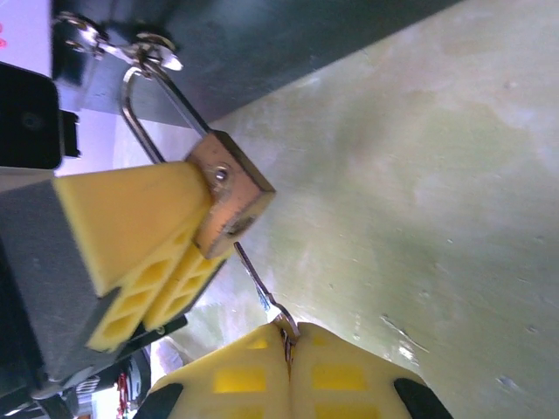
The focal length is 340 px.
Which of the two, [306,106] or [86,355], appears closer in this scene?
[86,355]

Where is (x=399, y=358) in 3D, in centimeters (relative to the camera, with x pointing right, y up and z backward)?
(3.4, -4.2, -9.6)

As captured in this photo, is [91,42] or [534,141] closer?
[534,141]

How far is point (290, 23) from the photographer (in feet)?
0.321

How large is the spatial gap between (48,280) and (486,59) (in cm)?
12.4

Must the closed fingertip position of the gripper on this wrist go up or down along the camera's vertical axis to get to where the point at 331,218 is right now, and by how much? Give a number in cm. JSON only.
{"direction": "up", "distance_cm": 3.3}

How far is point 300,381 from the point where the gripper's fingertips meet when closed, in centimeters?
3.0

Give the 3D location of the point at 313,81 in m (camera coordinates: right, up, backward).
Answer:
(0.012, 0.051, -0.134)

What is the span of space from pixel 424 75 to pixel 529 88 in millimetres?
28

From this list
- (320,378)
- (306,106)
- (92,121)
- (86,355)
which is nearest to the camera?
(320,378)

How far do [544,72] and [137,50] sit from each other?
0.357 ft

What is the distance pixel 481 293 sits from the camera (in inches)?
3.09

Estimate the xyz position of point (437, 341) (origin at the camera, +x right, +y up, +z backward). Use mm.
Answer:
(40, -34, -87)

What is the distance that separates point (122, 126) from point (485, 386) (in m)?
0.551

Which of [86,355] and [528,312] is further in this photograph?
[86,355]

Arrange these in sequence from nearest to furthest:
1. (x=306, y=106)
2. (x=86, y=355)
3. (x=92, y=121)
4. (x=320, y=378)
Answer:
(x=320, y=378) → (x=86, y=355) → (x=306, y=106) → (x=92, y=121)

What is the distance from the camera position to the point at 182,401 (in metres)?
0.058

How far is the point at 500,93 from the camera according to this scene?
7.7 cm

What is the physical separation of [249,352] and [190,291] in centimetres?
5.8

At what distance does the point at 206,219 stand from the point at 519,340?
8.1 cm

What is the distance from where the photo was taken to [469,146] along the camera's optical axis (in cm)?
8.2

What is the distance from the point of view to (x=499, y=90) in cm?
7.7

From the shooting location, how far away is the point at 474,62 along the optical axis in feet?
0.269

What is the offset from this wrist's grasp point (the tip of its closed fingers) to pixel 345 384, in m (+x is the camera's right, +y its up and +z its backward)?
(0.011, 0.001, 0.024)

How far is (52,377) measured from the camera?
0.091 m

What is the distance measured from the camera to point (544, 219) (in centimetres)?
6.9

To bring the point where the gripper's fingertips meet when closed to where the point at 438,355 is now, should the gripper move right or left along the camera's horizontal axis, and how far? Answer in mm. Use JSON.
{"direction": "right", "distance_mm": 38}
